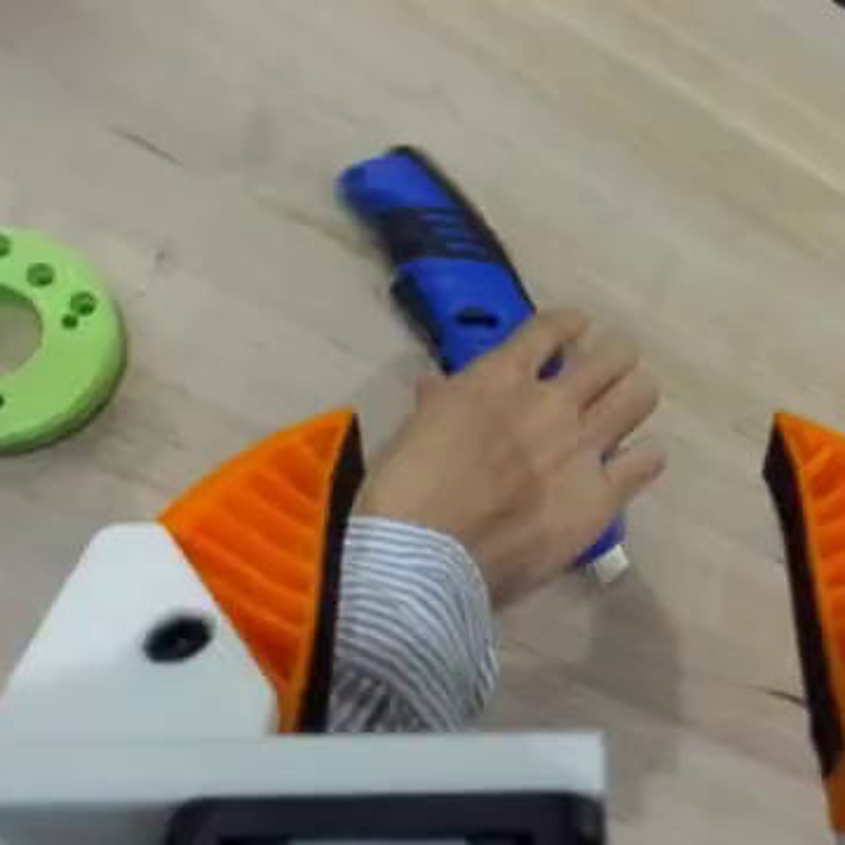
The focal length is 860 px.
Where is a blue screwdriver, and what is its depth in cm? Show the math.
Location: (435, 247)
Opposite edges: (393, 276), (479, 219)
Span in the image = √((479 - 393)² + (276 - 219)²) = 103 px
True span ≈ 4.0 cm
Depth = focal length · true span / span in the image = 860 · 4.0 / 103 = 33.4 cm
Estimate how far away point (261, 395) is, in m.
0.344
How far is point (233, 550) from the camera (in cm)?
14.0
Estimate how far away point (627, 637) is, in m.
0.446
